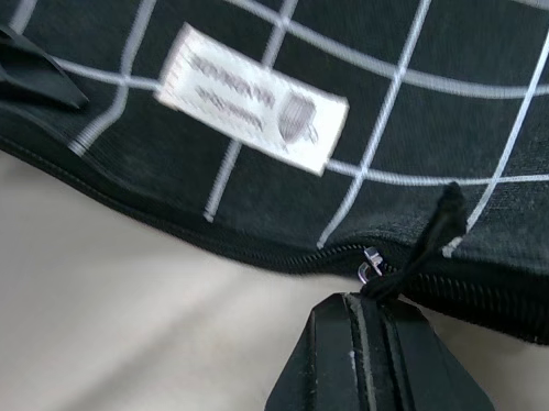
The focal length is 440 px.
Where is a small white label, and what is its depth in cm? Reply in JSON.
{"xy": [252, 99], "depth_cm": 12.1}
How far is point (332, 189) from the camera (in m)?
0.119
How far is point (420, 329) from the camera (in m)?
0.074
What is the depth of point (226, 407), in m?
0.108
